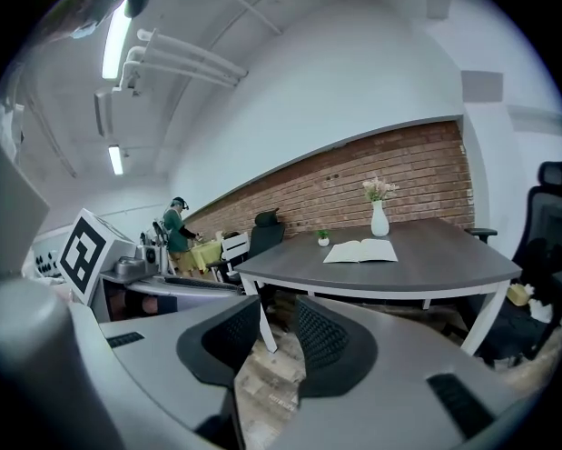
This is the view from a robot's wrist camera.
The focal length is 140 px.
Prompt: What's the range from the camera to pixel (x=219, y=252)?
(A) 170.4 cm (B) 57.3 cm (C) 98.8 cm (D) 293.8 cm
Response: A

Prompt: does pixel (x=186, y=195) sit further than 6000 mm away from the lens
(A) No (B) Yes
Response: A

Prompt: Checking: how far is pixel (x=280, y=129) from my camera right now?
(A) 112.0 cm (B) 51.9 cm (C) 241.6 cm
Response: A

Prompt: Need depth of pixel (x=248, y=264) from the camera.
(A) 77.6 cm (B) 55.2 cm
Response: A

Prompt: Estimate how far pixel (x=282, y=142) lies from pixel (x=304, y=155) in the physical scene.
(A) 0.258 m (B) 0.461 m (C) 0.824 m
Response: A

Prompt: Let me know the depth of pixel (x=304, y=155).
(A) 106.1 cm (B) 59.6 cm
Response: A

